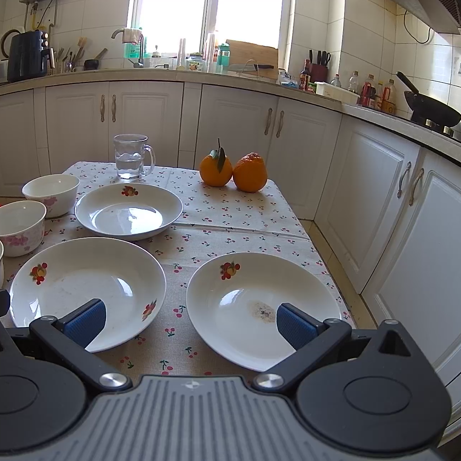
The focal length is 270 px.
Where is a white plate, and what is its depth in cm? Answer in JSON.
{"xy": [232, 306], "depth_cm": 30.7}
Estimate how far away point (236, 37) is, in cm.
137.8
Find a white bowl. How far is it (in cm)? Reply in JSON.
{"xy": [17, 224], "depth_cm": 36.1}
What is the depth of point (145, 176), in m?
0.62
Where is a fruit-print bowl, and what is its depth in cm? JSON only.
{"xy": [134, 211], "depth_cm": 46.6}
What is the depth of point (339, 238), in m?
1.20
